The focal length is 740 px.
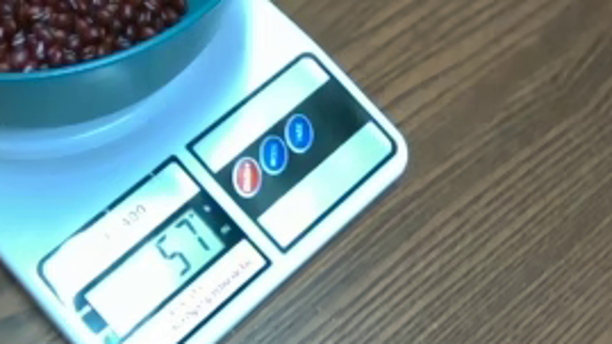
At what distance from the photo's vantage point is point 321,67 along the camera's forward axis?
309 millimetres

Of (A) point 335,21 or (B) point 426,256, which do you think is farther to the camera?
(A) point 335,21

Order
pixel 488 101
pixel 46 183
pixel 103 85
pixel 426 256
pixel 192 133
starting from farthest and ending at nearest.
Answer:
pixel 488 101, pixel 426 256, pixel 192 133, pixel 46 183, pixel 103 85

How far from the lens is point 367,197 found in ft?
0.968

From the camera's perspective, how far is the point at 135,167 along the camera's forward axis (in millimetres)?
273

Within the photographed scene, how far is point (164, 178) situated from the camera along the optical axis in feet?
0.901

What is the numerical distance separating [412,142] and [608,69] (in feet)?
0.341

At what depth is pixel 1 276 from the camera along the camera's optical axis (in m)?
0.267

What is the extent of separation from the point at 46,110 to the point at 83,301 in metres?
0.072

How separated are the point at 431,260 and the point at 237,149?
0.296 ft

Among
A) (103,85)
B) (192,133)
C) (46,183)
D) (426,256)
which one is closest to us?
(103,85)

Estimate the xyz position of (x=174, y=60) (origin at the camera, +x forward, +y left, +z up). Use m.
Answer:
(0.227, 0.041, 0.034)

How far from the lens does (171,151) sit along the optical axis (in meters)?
0.279

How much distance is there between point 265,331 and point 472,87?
147mm

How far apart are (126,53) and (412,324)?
0.519 ft

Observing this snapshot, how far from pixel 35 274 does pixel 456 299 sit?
0.533ft

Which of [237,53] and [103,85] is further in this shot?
[237,53]

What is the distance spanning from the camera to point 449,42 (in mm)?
353

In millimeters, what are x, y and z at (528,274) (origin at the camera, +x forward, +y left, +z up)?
(310, -89, -42)

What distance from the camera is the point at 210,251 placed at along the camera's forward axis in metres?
0.270

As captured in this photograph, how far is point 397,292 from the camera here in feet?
0.970

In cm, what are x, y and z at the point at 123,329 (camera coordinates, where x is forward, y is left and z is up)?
(25.1, 6.4, -5.5)

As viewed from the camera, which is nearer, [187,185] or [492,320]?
[187,185]
